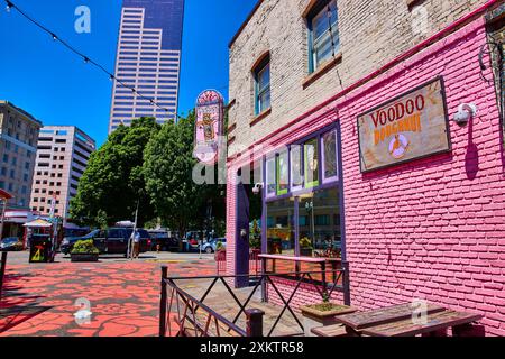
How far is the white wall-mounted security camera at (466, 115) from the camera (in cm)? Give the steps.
Endpoints: (454, 122), (474, 103)
True size ≈ 31.0 cm
Apparent size = sqrt((474 - 454)^2 + (122 - 103)^2) = 28 px
Focal length ≈ 310 px
Depth = focal length * true size / apparent size = 310 * 31.0 / 28 = 343.2 cm
